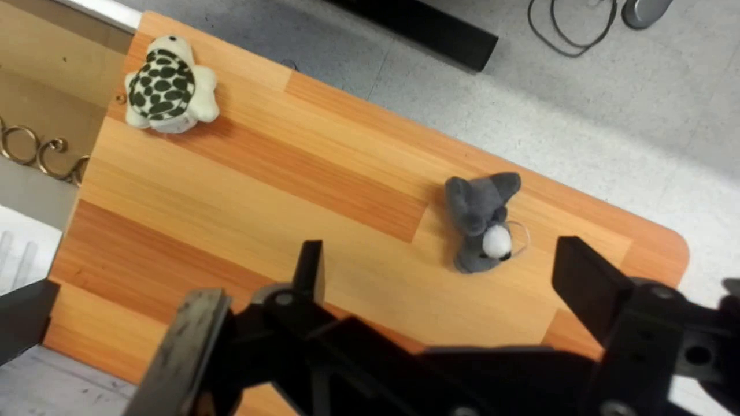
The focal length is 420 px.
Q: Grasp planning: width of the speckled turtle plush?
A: approximately 0.056 m
